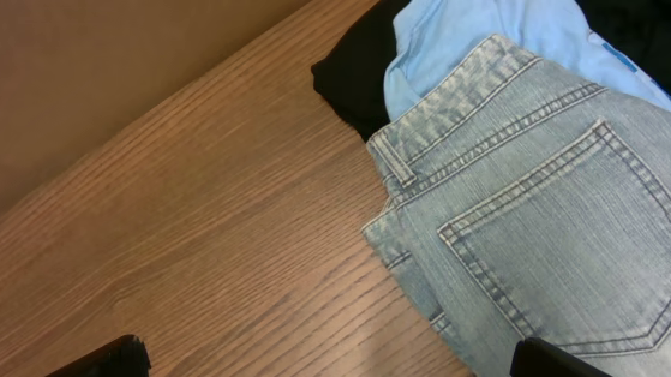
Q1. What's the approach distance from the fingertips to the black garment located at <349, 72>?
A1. Roughly 29.0 cm ahead of the tips.

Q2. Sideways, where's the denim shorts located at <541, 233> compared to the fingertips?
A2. 13.9 cm to the right or so.

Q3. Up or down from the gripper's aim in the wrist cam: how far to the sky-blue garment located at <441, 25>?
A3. Roughly 8.0 cm up.

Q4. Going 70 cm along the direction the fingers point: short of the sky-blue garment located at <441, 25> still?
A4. no

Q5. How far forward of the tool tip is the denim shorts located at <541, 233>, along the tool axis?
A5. 15.6 cm in the pointing direction.

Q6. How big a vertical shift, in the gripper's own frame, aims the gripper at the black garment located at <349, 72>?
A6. Moving 4.3 cm up aligns it.

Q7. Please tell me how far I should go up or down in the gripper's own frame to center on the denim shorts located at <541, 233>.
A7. Move 4.6 cm down.

